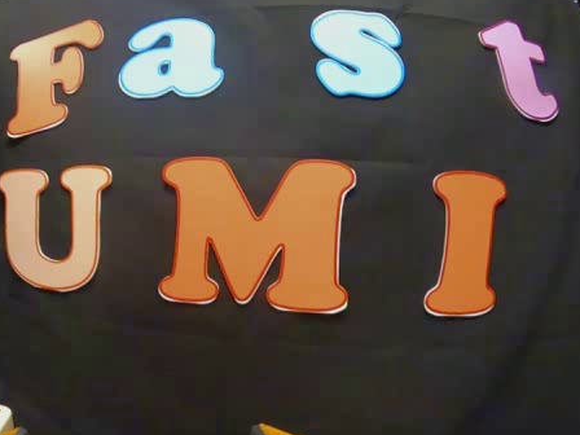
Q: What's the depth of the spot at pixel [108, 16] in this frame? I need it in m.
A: Close to 0.841 m.
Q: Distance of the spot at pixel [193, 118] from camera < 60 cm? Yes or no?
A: no
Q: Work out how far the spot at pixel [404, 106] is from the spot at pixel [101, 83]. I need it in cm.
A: Looks like 63.5 cm.
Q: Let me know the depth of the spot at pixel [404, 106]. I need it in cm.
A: I'd estimate 79.6 cm.
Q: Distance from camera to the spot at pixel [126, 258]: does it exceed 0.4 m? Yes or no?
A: yes
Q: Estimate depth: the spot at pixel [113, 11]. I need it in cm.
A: Depth: 84.2 cm.
